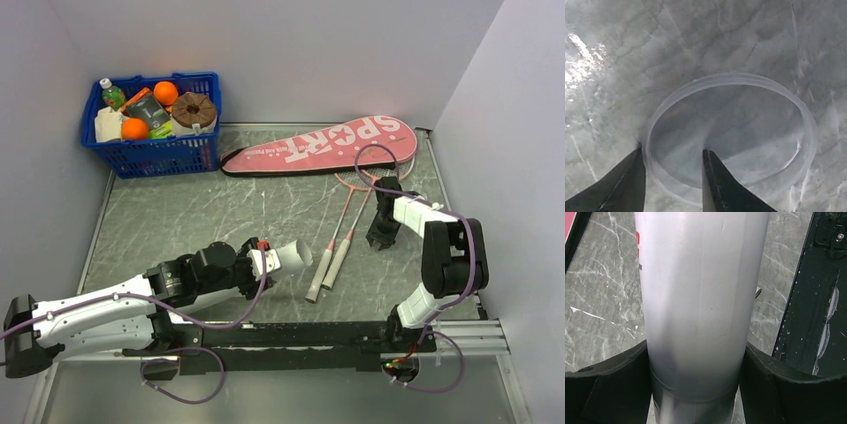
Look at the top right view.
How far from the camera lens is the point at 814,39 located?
0.404 ft

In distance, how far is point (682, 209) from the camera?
170mm

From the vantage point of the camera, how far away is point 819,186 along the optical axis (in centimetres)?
16.6

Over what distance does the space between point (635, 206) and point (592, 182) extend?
1.87 inches

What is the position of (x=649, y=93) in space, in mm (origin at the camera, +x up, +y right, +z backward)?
(5, -20, -131)

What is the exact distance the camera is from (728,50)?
12.3 centimetres

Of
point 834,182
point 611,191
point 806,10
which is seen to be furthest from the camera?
point 834,182

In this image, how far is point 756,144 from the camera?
149mm

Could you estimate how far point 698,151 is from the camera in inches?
5.86

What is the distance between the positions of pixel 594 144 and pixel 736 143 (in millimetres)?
57

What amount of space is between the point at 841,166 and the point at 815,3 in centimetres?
7.6

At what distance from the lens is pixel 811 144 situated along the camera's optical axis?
15.1 centimetres

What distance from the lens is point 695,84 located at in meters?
0.130

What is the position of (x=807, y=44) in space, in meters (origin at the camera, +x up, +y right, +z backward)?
(0.020, 0.034, -0.124)

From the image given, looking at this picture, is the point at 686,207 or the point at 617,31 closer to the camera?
the point at 617,31

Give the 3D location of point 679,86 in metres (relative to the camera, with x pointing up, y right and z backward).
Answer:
(0.007, -0.009, -0.130)

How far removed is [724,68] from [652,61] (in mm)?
25

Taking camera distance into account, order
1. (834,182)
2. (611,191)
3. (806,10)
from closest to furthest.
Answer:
(611,191) < (806,10) < (834,182)

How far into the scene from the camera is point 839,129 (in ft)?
0.481

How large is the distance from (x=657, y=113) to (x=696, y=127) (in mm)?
16

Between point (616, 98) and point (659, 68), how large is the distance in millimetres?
21

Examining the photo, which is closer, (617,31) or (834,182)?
(617,31)

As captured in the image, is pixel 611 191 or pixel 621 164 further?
pixel 621 164
